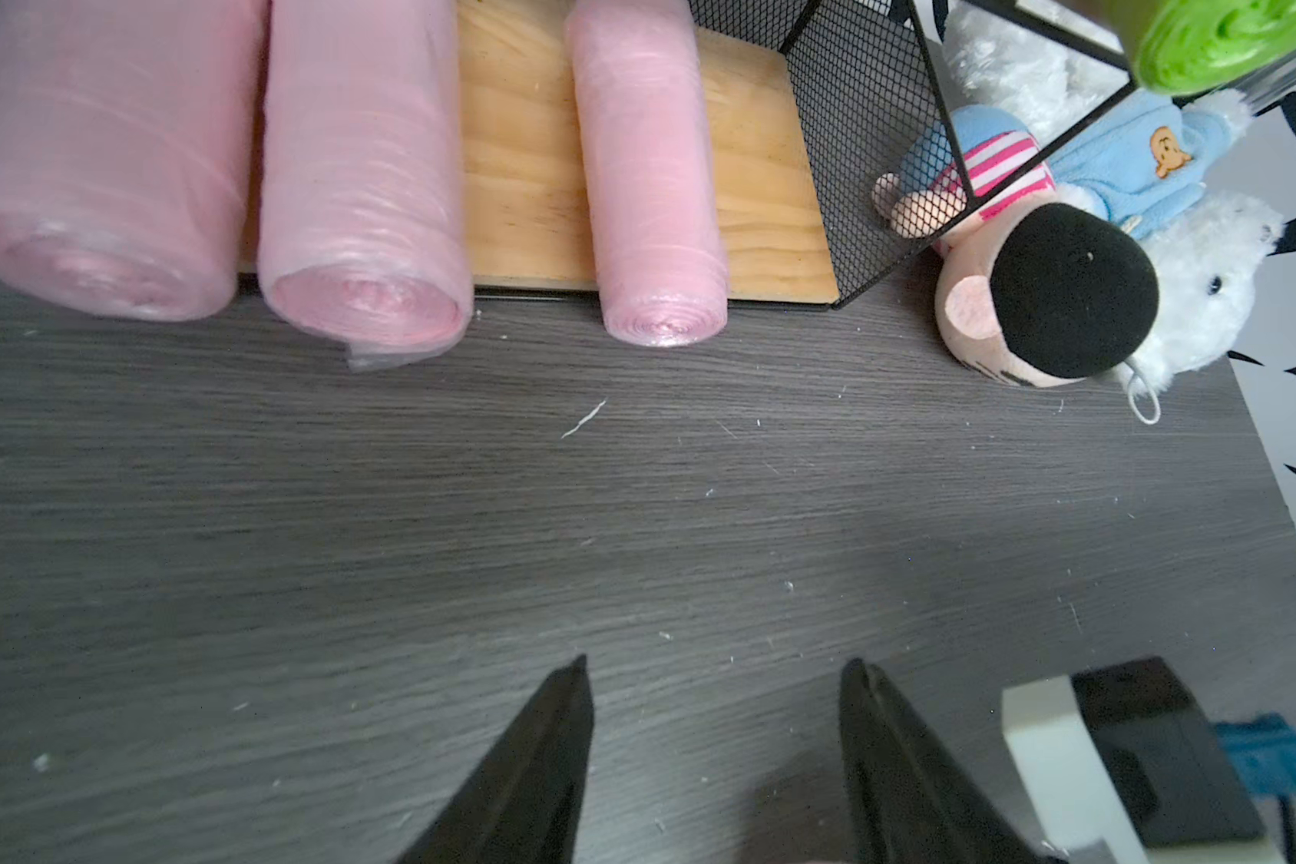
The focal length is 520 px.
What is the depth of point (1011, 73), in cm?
33.9
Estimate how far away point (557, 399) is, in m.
0.206
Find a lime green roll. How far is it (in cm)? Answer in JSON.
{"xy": [1202, 22], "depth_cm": 10.8}
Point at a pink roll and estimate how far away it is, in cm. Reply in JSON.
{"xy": [629, 28], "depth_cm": 19.8}
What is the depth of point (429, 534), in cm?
17.3
